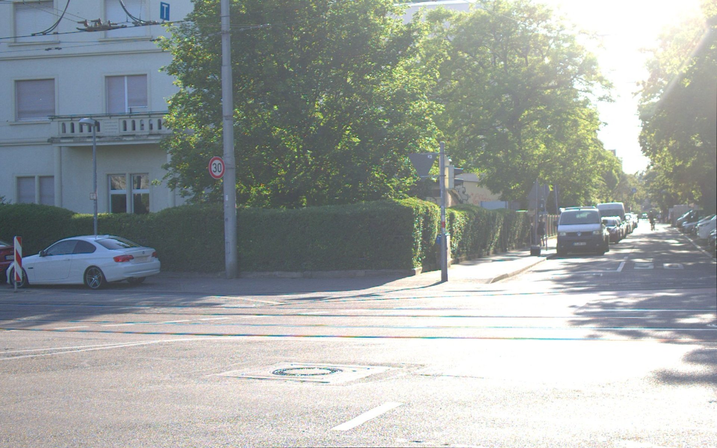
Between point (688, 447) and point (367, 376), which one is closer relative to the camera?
point (688, 447)

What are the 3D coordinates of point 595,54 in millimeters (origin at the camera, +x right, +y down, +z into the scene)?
(13344, -9165, 71455)

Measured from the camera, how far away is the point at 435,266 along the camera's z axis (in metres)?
36.0

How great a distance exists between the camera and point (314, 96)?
37650mm

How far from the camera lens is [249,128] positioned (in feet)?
123

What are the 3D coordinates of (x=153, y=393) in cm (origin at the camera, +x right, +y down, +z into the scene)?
(-168, 143, 1057)

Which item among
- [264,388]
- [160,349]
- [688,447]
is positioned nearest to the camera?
[688,447]

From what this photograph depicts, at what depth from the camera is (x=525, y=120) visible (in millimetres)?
76563

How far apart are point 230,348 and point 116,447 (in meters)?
6.74

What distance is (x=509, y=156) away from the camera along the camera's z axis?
72461mm

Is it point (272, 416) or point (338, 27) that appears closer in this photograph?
point (272, 416)

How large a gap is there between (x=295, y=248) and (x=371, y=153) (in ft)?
20.8

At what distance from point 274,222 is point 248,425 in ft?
83.7

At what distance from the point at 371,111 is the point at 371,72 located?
1575 mm

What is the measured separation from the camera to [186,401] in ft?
33.4

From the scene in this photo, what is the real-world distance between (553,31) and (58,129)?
106 feet

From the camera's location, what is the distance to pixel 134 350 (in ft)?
49.3

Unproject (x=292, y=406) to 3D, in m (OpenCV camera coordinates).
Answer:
(-0.49, 1.44, 9.93)

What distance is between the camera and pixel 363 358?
44.2 feet

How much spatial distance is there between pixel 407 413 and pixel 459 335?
23.9ft

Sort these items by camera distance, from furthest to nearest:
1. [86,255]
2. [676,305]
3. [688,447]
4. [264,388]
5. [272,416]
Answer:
1. [86,255]
2. [676,305]
3. [264,388]
4. [272,416]
5. [688,447]

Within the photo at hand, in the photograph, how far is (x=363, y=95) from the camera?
3862cm

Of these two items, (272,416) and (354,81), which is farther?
(354,81)
